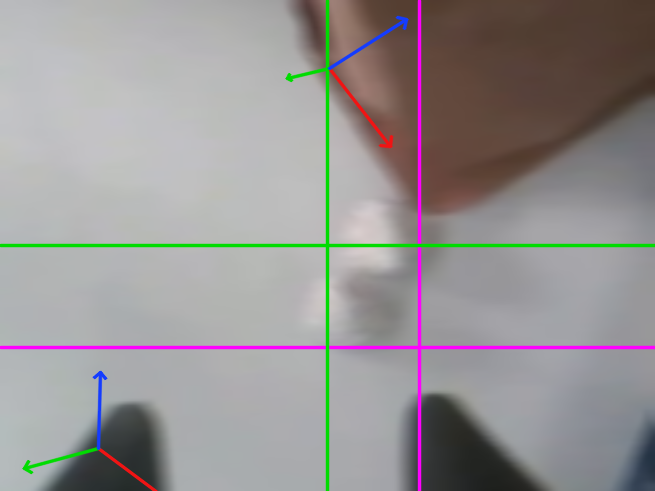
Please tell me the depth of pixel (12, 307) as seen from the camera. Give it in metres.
The depth is 0.244 m.
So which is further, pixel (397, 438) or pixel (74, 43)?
Pixel (74, 43) is the more distant one.
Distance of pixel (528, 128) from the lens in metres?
Maybe 0.212 m.
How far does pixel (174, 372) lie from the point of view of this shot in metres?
Roughly 0.235 m.
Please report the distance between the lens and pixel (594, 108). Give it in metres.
The camera is 0.223 m from pixel (594, 108).
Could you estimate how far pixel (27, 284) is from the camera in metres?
The camera is 0.246 m from pixel (27, 284).
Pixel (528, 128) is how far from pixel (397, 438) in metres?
I'd say 0.077 m.
